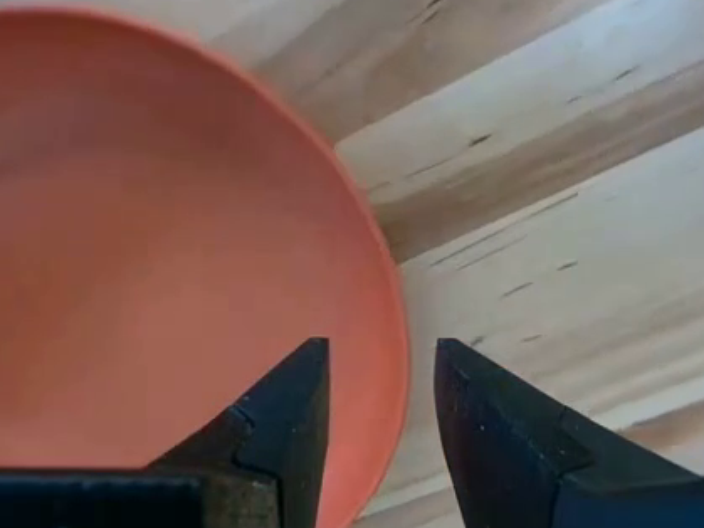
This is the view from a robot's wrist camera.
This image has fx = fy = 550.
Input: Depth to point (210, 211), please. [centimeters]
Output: 17.6 cm
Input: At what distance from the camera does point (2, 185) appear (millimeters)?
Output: 177 mm
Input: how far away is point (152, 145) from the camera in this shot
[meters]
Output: 0.168 m
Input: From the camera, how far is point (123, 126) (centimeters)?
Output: 16.6 cm
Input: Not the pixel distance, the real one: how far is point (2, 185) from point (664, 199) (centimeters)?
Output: 21.1 cm
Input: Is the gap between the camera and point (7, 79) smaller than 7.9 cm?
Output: No
